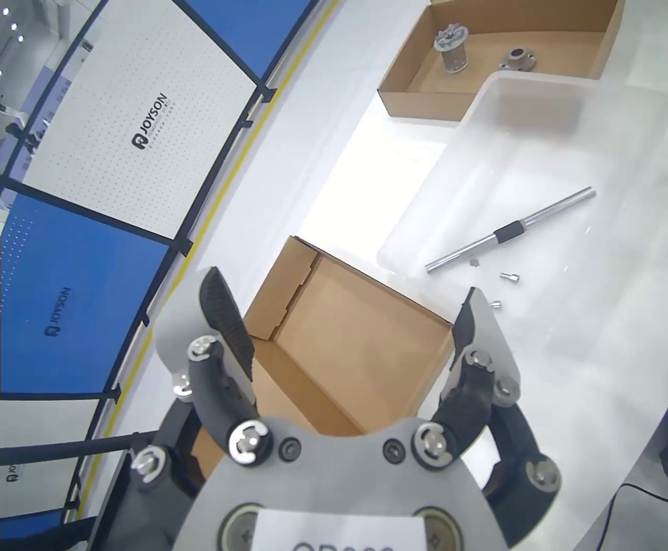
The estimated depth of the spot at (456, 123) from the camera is 41.0 cm.
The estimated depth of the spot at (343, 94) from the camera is 135.0 cm.
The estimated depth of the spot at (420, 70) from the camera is 47.7 cm.
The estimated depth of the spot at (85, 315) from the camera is 156.7 cm.
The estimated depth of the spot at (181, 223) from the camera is 176.4 cm.
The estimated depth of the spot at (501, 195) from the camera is 34.3 cm.
